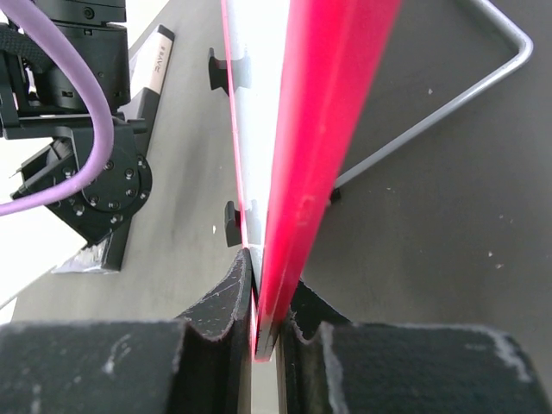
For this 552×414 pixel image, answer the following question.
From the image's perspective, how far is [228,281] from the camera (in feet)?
0.343

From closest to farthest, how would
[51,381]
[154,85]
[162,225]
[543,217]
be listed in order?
[51,381]
[543,217]
[162,225]
[154,85]

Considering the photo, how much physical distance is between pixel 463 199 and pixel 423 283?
39 mm

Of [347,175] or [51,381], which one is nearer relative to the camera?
[51,381]

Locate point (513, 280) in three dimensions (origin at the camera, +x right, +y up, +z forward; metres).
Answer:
(0.085, -0.025, 0.120)

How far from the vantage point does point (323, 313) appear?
8.1 centimetres

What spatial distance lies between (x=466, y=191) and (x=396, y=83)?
7.2 centimetres

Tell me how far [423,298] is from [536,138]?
7.5 centimetres

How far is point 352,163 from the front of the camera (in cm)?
18.3

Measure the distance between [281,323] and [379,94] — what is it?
0.151 m

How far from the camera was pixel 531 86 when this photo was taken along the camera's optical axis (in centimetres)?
13.3

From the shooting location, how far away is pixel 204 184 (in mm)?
282

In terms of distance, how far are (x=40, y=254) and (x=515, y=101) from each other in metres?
0.270

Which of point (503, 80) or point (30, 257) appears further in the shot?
point (30, 257)

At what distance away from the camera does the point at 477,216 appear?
0.440 ft

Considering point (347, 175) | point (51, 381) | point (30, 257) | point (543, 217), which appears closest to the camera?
point (51, 381)

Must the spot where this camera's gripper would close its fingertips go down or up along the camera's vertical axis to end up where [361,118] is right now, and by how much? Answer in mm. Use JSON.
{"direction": "up", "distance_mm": 71}

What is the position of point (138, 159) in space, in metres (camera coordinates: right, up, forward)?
(-0.095, 0.035, 0.233)

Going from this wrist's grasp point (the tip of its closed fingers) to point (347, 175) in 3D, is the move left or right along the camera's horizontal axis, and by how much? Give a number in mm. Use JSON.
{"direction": "right", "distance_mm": 42}

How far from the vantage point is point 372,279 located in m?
0.158

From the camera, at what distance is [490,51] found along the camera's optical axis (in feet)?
0.485

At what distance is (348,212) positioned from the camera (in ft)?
0.580

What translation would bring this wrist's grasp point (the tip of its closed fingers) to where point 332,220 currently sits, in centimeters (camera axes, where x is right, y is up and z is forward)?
(3.4, 1.5, 3.4)

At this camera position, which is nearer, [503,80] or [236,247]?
[503,80]

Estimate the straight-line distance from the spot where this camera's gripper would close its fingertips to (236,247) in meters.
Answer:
0.086

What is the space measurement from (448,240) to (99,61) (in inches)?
8.64

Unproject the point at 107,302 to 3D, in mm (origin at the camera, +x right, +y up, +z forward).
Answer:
(-176, -96, 349)
